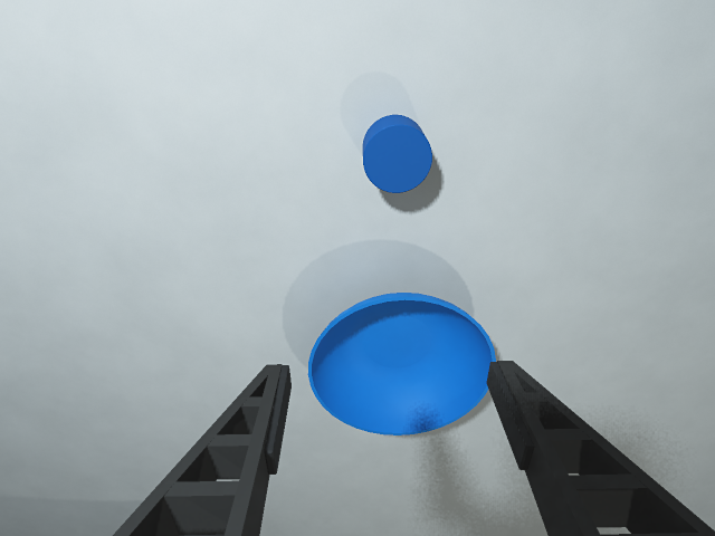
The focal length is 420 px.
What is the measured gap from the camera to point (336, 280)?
1.148ft

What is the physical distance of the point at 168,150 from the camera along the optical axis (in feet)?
0.968

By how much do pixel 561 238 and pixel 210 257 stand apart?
0.910ft

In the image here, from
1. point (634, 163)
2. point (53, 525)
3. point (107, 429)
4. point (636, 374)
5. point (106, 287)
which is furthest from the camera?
point (53, 525)

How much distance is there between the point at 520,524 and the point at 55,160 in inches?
24.69

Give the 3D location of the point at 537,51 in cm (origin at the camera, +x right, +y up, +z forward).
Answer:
(11.3, 13.5, 26.4)

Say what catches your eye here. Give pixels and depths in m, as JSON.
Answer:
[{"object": "cylinder", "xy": [396, 154], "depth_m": 0.265}, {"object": "bowl", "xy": [401, 364], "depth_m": 0.392}]

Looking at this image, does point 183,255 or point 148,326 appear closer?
point 183,255

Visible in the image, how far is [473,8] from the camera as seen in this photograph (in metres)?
0.252

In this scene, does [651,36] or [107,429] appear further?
[107,429]

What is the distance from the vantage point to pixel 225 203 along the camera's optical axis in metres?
0.315

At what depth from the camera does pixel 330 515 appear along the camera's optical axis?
0.525 metres

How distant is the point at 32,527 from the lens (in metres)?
0.539

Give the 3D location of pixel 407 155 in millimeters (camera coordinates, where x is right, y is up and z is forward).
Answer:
(31, 71, 266)

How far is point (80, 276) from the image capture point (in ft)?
1.141

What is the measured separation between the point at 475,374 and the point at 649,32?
0.270 meters

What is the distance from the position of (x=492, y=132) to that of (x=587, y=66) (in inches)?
2.65

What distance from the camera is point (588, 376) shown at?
1.331ft
